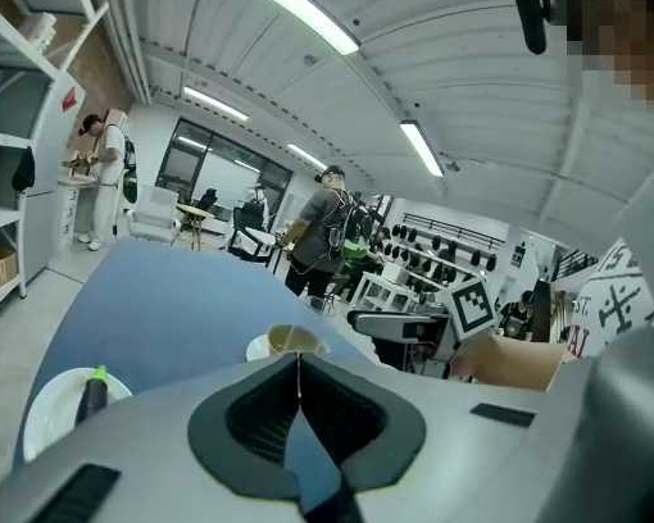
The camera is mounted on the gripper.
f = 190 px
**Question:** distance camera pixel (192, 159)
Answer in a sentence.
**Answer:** In camera coordinates, pixel (192, 159) has a depth of 12.2ft.

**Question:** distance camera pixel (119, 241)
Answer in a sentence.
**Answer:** In camera coordinates, pixel (119, 241) has a depth of 1.3ft.

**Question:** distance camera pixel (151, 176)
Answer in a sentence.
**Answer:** In camera coordinates, pixel (151, 176) has a depth of 10.2ft.

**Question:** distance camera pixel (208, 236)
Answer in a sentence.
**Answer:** In camera coordinates, pixel (208, 236) has a depth of 13.2ft.

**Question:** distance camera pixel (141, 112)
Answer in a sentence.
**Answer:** In camera coordinates, pixel (141, 112) has a depth of 7.7ft.

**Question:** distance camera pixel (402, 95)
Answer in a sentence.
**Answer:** In camera coordinates, pixel (402, 95) has a depth of 5.9ft.

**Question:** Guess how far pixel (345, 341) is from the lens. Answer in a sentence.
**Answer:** In camera coordinates, pixel (345, 341) has a depth of 1.7ft.

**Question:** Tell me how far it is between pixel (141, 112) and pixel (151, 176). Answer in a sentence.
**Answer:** As the crow flies, pixel (141, 112) to pixel (151, 176) is 5.0ft.

